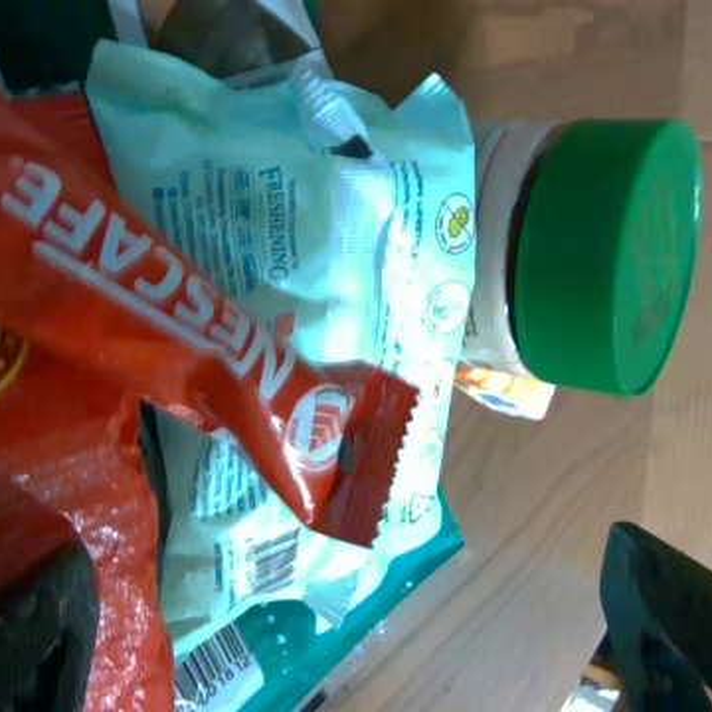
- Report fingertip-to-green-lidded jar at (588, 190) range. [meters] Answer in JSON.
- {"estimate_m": 0.098}
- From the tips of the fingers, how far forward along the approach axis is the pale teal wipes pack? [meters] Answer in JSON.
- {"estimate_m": 0.047}
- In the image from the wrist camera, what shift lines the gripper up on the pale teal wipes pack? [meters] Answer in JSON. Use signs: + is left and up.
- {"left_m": 0.006, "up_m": 0.050}
